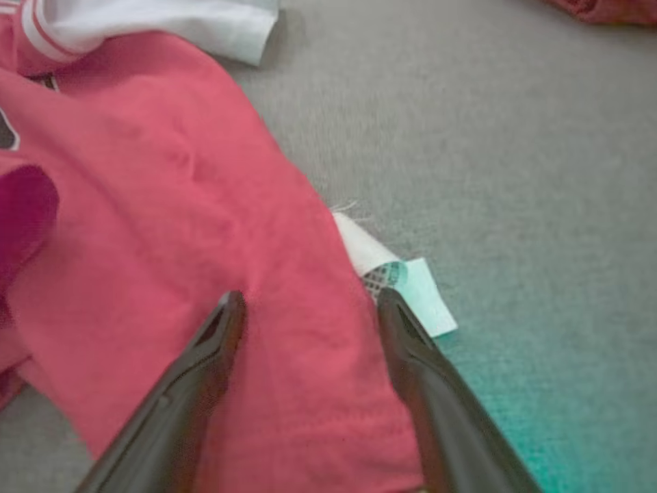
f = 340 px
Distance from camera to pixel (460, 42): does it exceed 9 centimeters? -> Yes
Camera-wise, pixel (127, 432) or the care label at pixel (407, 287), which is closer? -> Pixel (127, 432)
